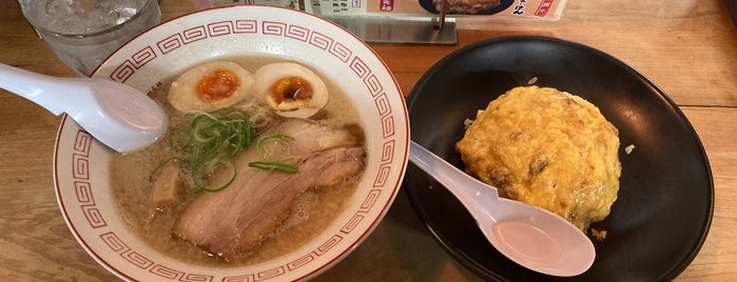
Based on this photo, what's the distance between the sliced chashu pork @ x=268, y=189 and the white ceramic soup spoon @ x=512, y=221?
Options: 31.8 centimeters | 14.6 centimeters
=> 14.6 centimeters
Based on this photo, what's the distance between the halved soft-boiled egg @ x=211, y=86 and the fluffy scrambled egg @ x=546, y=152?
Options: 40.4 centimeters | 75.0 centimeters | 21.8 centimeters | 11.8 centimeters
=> 21.8 centimeters
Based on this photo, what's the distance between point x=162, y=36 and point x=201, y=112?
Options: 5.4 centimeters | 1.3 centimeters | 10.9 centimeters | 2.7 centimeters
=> 5.4 centimeters
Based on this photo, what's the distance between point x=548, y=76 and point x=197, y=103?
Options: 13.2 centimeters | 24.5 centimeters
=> 24.5 centimeters
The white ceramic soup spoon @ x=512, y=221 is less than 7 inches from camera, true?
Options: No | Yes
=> No
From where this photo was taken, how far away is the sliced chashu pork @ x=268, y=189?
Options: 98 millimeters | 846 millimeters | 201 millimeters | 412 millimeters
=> 412 millimeters
